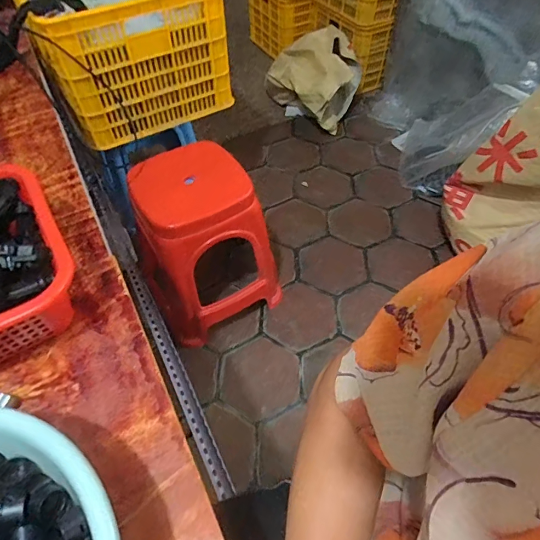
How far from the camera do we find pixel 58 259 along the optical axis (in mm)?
432

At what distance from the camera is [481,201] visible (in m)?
1.134

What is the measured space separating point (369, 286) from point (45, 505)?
1.084 meters

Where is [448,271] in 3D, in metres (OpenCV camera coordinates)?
(0.108, 0.001, 0.249)

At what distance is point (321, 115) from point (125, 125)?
0.882m

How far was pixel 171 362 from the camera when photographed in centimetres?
102.3

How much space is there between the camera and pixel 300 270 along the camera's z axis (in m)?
1.310

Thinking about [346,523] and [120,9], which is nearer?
[346,523]

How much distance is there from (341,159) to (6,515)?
5.802ft

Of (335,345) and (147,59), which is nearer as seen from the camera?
(147,59)

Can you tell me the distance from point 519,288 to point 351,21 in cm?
183.2

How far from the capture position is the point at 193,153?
3.200ft

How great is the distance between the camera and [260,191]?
1607mm

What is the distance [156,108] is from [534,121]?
0.855 meters

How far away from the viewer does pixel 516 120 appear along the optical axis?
0.882 meters

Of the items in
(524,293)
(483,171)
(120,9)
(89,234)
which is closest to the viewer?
(524,293)

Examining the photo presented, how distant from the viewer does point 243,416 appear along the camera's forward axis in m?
1.059

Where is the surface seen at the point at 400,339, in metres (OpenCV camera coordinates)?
(0.082, 0.044, 0.260)

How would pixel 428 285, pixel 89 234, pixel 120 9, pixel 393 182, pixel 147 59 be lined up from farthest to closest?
1. pixel 393 182
2. pixel 147 59
3. pixel 120 9
4. pixel 89 234
5. pixel 428 285

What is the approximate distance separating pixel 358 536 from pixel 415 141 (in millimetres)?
1505

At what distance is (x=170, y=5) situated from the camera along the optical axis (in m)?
0.868

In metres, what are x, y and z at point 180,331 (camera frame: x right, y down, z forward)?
(-0.251, 0.171, 1.157)

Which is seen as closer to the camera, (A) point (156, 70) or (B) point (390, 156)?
(A) point (156, 70)
